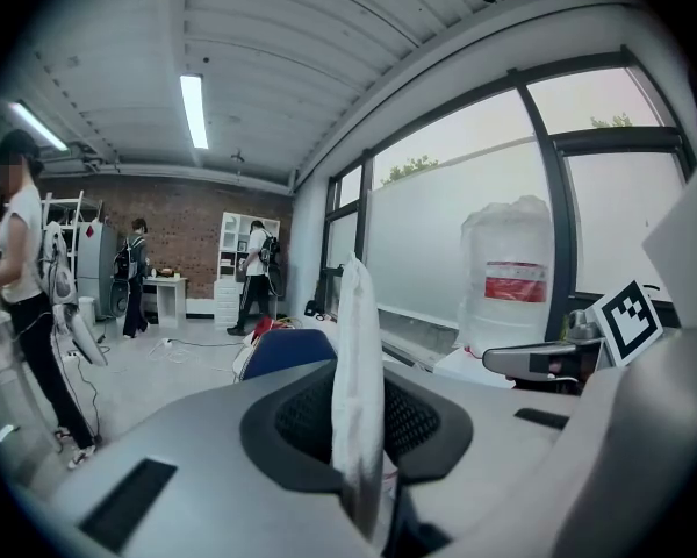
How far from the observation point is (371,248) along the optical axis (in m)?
2.001

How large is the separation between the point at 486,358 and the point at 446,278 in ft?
4.048

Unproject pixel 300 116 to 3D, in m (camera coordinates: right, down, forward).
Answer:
(-0.629, -2.076, 1.728)

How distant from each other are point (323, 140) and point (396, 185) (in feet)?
4.769

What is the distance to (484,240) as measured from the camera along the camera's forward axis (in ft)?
1.429

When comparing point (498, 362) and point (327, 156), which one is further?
point (327, 156)

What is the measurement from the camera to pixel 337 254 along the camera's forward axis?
2.596m

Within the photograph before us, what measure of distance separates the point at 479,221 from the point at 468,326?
332mm

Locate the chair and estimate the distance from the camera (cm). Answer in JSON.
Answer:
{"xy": [285, 351], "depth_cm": 73.9}

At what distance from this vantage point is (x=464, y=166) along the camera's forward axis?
107.1 cm

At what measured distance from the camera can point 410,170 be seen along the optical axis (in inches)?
60.56

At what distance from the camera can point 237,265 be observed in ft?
9.722

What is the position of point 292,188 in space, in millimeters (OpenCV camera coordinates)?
(-1156, -1835, 3268)

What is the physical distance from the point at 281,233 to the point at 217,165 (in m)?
1.983

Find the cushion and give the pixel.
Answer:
[356,330]

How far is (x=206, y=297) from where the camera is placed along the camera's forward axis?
9.503ft

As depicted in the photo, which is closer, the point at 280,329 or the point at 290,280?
the point at 280,329

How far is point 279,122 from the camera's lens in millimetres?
1810

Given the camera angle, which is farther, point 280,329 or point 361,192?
point 361,192
